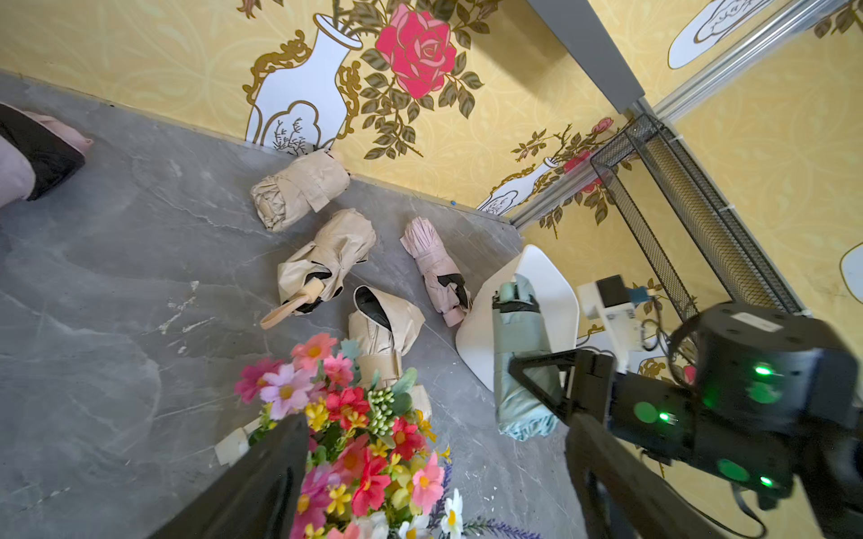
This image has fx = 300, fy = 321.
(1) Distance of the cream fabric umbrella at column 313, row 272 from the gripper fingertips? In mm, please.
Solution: 314mm.
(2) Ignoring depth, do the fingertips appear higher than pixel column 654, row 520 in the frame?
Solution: Yes.
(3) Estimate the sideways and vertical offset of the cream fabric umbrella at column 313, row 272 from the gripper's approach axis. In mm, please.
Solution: Left by 148mm / down by 90mm.
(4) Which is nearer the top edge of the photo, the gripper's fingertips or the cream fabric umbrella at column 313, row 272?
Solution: The cream fabric umbrella at column 313, row 272.
